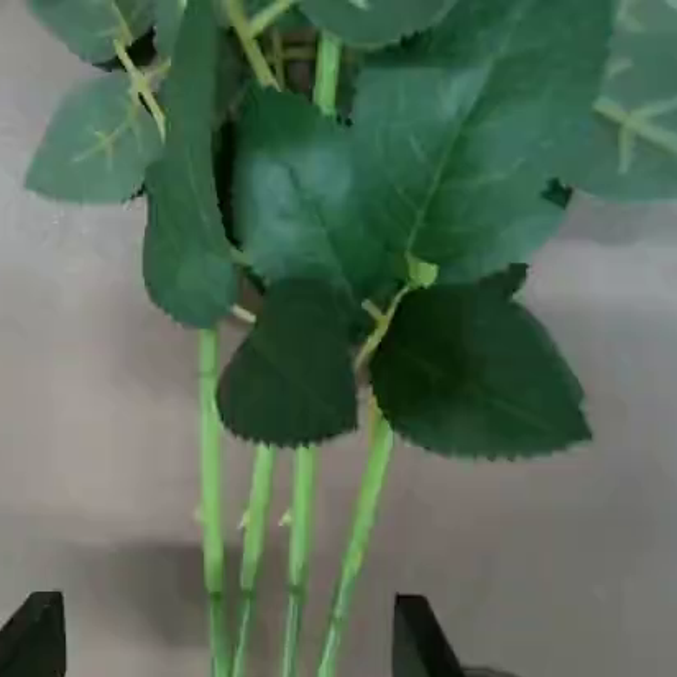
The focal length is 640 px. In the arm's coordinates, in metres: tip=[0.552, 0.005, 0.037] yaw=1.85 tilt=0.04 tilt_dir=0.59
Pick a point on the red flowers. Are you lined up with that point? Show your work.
Red flowers: at (296, 544)
Spot straight below the gripper: (238, 553)
Error right in the picture ≈ 0.017 m
Error up in the picture ≈ 0.005 m
Picture right, in the arm's axes = (cos(yaw), sin(yaw)) = (cos(1.85), sin(1.85)) = (-0.276, 0.961)
Picture up, in the arm's axes = (-sin(yaw), cos(yaw)) = (-0.961, -0.276)
Move = error right · picture right + error up · picture up = 0.017 · (-0.276, 0.961) + 0.005 · (-0.961, -0.276) = (-0.009, 0.015) m
Goal = tip + move = (0.552, 0.005) + (-0.009, 0.015) = (0.543, 0.020) m
Length of the move = √((-0.009)² + 0.015²) = 0.017 m
Lined up (within 0.02 m)? 0.017 < 0.02, so yes
